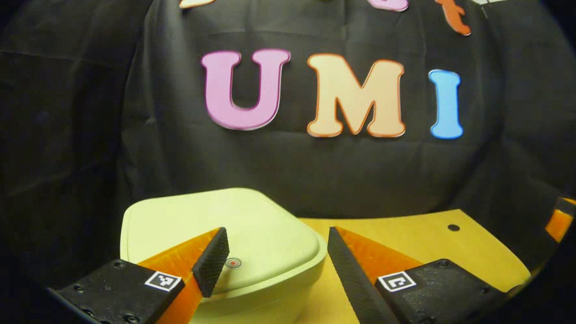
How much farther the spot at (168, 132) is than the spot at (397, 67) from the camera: 10 centimetres.
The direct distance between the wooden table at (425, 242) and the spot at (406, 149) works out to 35 centimetres.
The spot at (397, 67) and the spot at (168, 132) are 81 centimetres apart.
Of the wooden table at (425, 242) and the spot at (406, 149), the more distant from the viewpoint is the spot at (406, 149).
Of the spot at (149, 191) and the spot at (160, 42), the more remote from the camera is the spot at (149, 191).
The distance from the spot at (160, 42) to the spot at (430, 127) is 102 centimetres.
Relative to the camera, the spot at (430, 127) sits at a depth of 57 centimetres.
